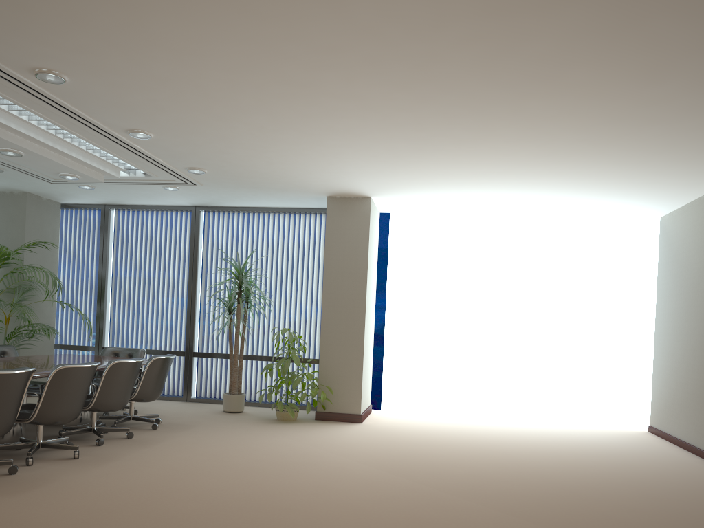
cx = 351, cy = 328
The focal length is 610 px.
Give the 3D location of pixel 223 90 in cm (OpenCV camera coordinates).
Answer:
(-97, -181, 461)

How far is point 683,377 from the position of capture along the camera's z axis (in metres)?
7.49

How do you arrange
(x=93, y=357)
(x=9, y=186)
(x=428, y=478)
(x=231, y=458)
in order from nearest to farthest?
(x=428, y=478) → (x=231, y=458) → (x=93, y=357) → (x=9, y=186)

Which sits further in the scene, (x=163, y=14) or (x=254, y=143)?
(x=254, y=143)

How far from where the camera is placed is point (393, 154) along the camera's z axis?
6.09 m

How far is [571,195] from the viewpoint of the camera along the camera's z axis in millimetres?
7503

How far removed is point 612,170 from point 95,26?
16.4 feet

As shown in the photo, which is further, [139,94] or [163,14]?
[139,94]

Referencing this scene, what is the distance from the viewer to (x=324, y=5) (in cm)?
332

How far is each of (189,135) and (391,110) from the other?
6.82 feet

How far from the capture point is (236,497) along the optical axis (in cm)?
445

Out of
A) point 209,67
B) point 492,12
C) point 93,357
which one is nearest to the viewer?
point 492,12

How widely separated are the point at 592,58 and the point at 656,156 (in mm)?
2386

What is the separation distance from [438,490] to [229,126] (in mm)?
3659

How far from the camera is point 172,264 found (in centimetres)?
956

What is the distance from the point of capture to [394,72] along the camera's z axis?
414cm

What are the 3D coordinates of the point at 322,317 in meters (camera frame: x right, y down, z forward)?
(-0.40, -0.14, 8.22)

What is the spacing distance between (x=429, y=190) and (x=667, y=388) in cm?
410

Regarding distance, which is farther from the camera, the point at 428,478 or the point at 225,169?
the point at 225,169

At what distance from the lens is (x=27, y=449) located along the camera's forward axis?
5.68 metres

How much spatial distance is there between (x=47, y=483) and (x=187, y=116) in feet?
10.5

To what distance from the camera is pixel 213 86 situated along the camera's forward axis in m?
4.55

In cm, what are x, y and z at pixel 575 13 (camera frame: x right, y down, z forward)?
(121, -170, 327)
